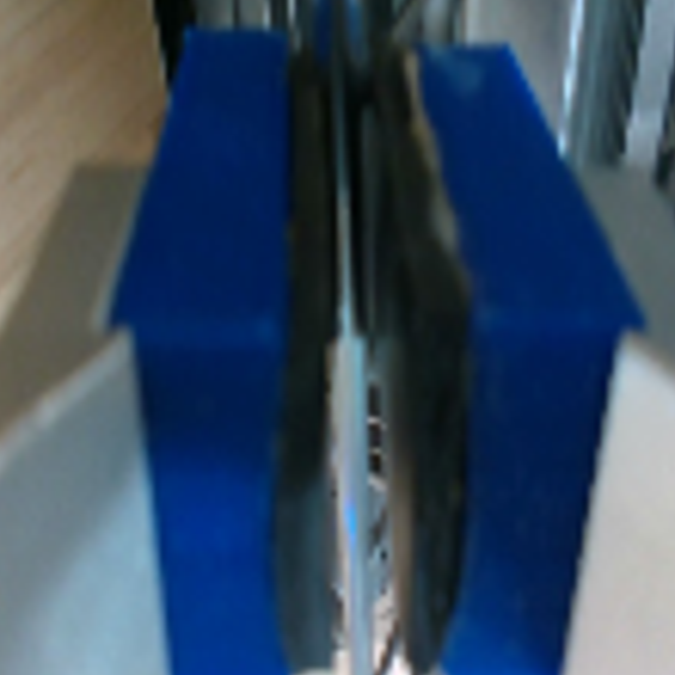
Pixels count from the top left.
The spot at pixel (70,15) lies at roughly 17.5 centimeters from the camera.
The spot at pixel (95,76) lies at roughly 18.5 centimeters from the camera.
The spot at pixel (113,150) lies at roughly 19.5 centimeters from the camera.
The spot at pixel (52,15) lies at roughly 17.0 centimeters from the camera.
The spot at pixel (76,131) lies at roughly 18.3 centimeters from the camera.
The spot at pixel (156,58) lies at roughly 20.1 centimeters from the camera.
